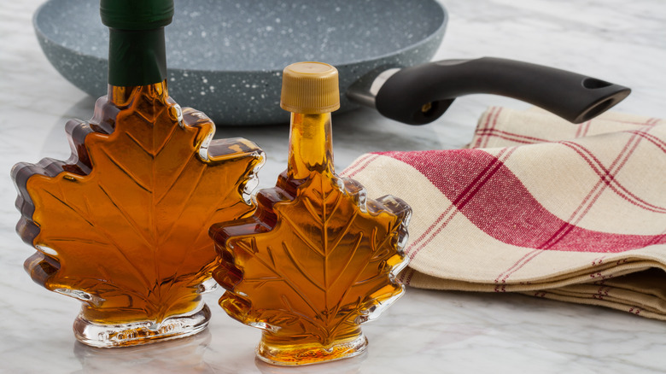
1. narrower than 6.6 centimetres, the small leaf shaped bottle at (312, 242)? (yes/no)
No
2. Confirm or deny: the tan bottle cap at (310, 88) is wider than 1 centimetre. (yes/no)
Yes
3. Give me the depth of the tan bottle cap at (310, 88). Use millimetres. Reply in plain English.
From where the picture was taken, the tan bottle cap at (310, 88) is about 549 millimetres away.
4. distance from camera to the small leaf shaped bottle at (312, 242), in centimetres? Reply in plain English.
The range from the camera to the small leaf shaped bottle at (312, 242) is 59 centimetres.
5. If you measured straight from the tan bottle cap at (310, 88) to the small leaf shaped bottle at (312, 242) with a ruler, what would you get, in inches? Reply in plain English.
A straight line from the tan bottle cap at (310, 88) to the small leaf shaped bottle at (312, 242) would be 3 inches long.
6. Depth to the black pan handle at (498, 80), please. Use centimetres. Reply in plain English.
The black pan handle at (498, 80) is at a depth of 78 centimetres.
